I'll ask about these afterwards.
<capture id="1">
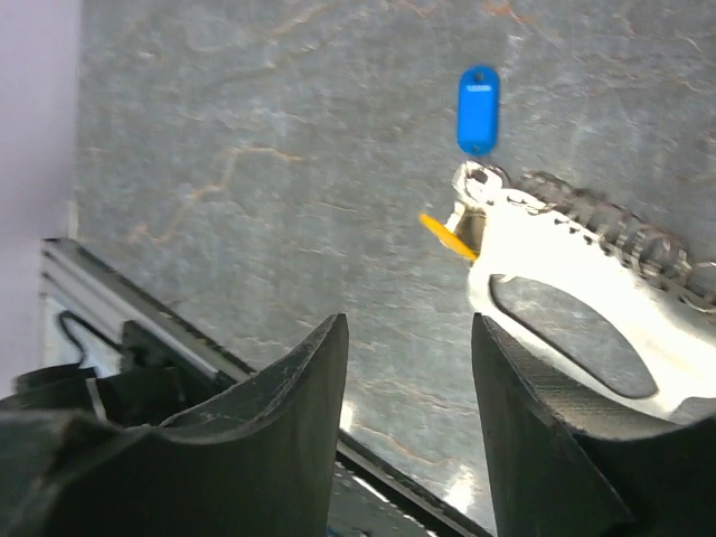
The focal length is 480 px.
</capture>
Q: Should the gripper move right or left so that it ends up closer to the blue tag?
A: right
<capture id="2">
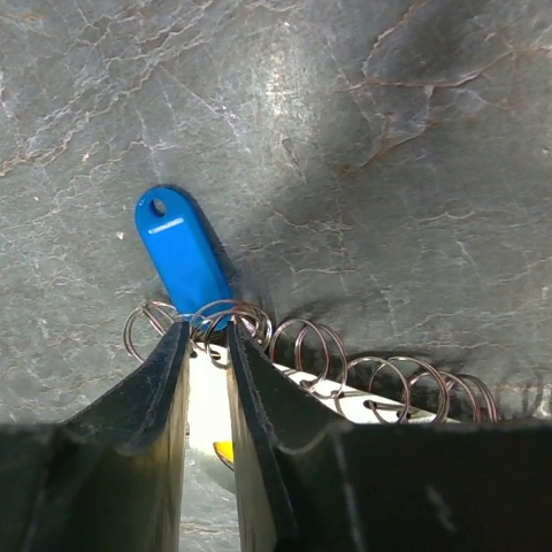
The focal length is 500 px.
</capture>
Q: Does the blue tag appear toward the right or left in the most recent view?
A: left
